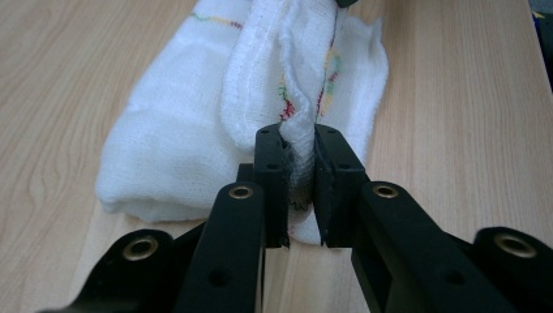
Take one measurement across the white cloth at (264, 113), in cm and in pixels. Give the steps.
Physical span ≈ 12.6 cm
Opposite edges: (130, 96), (371, 128)
Span in the image = √((371 - 130)² + (128 - 96)²) = 243 px
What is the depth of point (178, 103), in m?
0.119
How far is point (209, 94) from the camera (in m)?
0.122
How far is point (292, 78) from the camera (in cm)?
10.2
